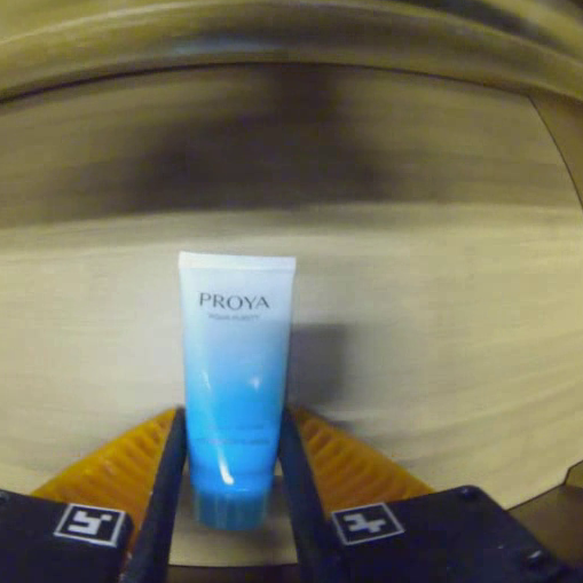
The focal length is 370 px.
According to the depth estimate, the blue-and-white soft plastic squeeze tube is 10.6 cm from the camera.
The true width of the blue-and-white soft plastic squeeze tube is 3.1 cm.
